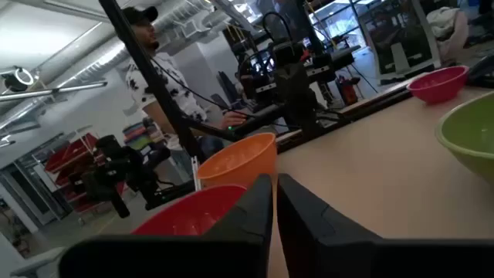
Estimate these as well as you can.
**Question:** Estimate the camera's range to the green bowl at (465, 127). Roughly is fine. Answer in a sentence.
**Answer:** The depth is 0.33 meters.

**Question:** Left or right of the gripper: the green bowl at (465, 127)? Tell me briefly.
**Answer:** right

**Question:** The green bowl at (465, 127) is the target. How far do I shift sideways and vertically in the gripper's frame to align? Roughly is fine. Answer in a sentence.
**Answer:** You'd move 0.27 meters to the right and 0.04 meters down.

